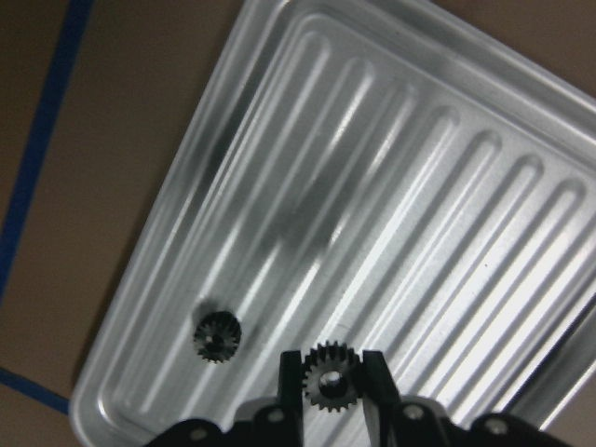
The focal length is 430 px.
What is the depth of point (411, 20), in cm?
16.9
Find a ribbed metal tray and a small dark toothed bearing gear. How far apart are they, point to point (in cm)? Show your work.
Ribbed metal tray: at (379, 186), depth ~ 18.8 cm
Small dark toothed bearing gear: at (218, 332), depth ~ 19.8 cm
Offset in the image plane ~ 9.8 cm
Depth offset = 19.8 - 18.8 = 1.0 cm
Distance = sqrt(offset in the image plane**2 + depth offset**2) = sqrt(9.8**2 + 1.0**2) = 9.9 cm
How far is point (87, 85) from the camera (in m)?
0.192
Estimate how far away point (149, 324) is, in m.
0.215
